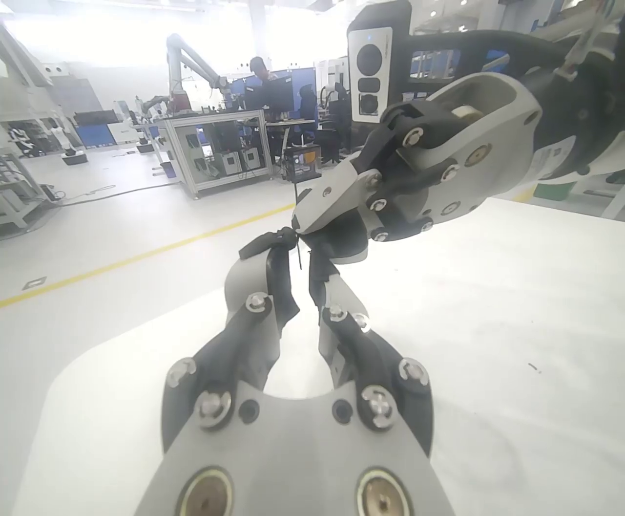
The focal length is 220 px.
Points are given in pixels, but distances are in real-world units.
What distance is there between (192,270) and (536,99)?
73.93 inches

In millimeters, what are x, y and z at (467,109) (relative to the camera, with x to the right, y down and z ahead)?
(78, -69, 102)

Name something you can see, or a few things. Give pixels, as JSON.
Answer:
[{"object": "zip tie", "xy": [298, 259]}]

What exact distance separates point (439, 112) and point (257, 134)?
3437mm

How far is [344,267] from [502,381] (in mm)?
261

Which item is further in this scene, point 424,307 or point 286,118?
point 286,118

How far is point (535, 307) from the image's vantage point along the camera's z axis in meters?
0.31

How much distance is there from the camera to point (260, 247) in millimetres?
123

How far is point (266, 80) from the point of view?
2.83m

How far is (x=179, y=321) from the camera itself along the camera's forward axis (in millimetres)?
363

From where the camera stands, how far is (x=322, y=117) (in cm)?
360.6

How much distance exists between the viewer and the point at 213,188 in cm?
325.4

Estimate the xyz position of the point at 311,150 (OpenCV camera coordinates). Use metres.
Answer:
(0.158, -1.498, 3.075)

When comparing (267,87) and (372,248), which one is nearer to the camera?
(372,248)

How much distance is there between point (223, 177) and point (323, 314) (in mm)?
3254

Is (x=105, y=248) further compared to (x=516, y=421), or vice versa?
(x=105, y=248)

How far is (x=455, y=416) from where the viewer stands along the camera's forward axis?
8.68 inches

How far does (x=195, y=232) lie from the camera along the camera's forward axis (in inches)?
86.99
